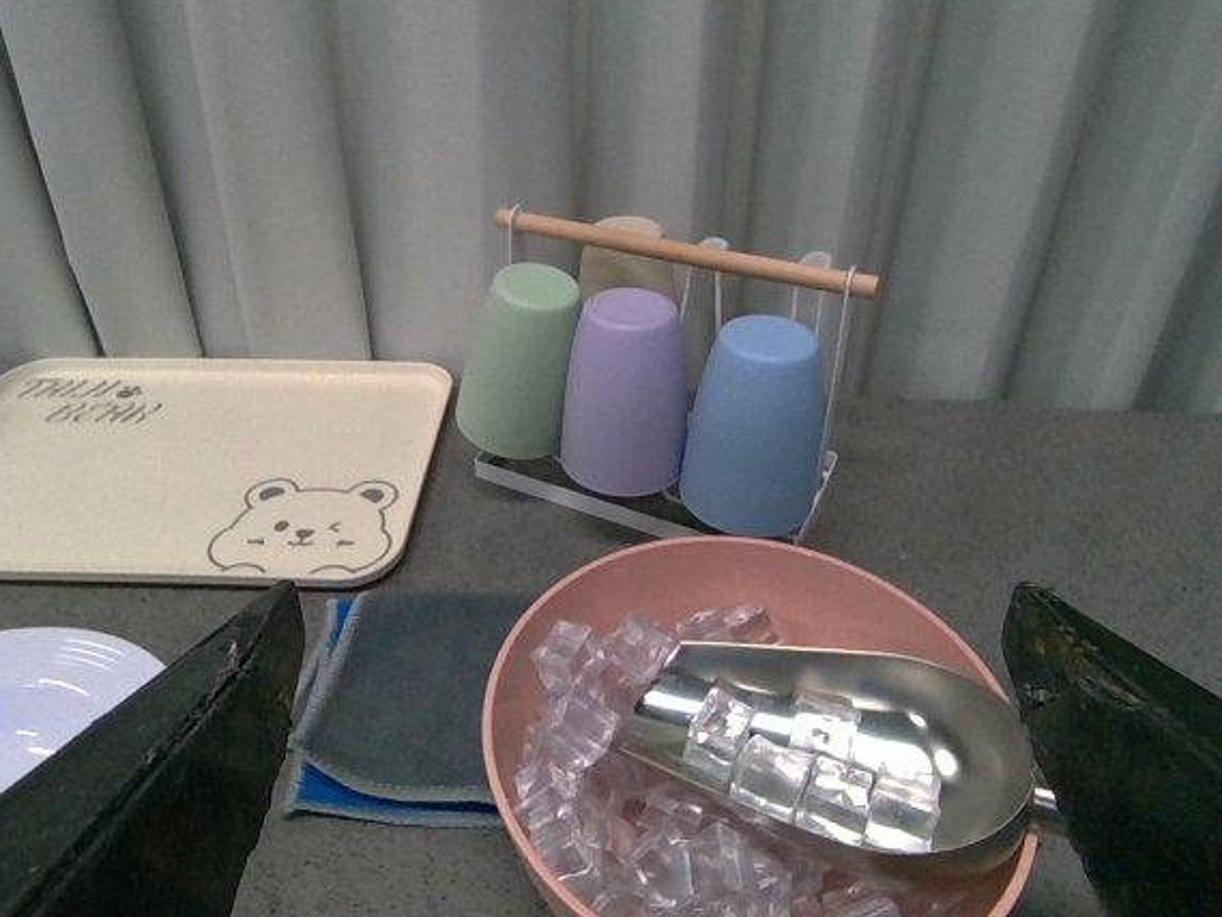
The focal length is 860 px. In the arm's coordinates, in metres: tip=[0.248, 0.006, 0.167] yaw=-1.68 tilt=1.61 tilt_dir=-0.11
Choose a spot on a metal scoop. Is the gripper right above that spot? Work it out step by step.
Metal scoop: pixel (847, 746)
Spot straight below the gripper: below the picture
Error right in the picture ~ 0.091 m
Error up in the picture ~ 0.145 m
Picture right, in the arm's axes = (cos(yaw), sin(yaw)) = (cos(-1.68), sin(-1.68)) = (-0.109, -0.994)
Picture up, in the arm's axes = (-sin(yaw), cos(yaw)) = (0.994, -0.109)
Move = error right * picture right + error up * picture up = 0.091 * (-0.109, -0.994) + 0.145 * (0.994, -0.109) = (0.134, -0.106) m
Goal = tip + move = (0.248, 0.006) + (0.134, -0.106) = (0.382, -0.100) m
Length of the move = sqrt(0.134**2 + (-0.106)**2) = 0.171 m
Lined up (within 0.02 m)? 0.171 >= 0.02, so no
